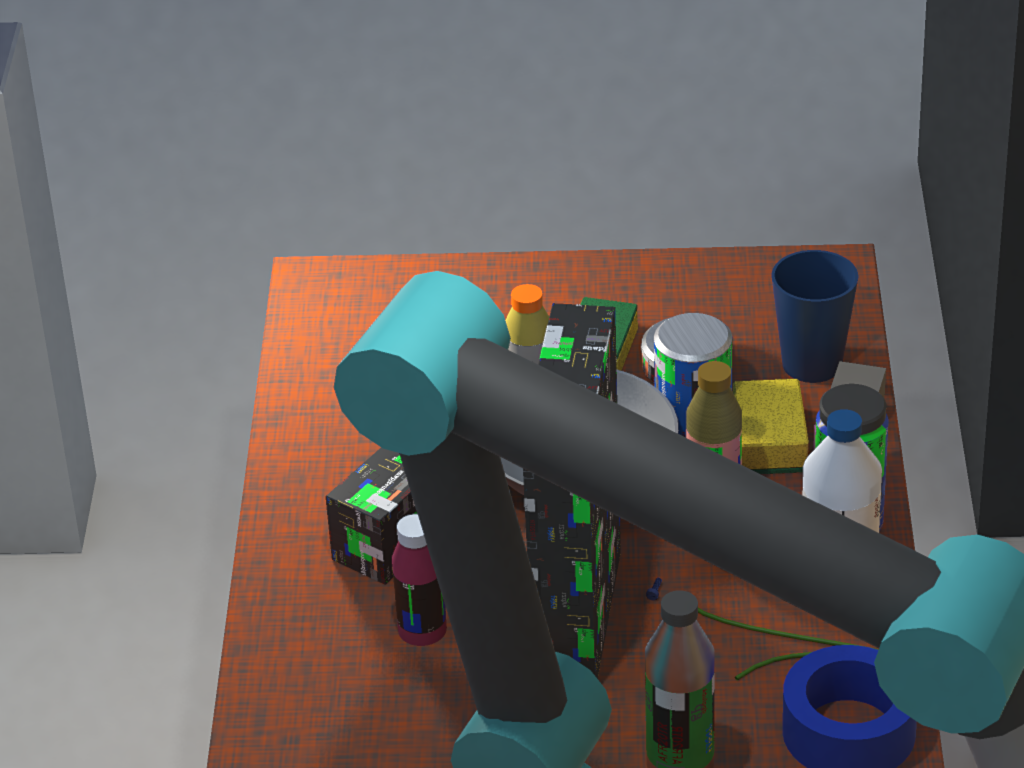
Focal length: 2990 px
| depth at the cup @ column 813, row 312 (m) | 2.9 |
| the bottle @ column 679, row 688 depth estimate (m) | 2.4 |
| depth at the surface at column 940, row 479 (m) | 3.9 |
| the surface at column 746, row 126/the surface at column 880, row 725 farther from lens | surface at column 746, row 126 |
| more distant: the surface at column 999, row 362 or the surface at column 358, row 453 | surface at column 999, row 362 |
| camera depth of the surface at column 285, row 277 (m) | 3.1 |
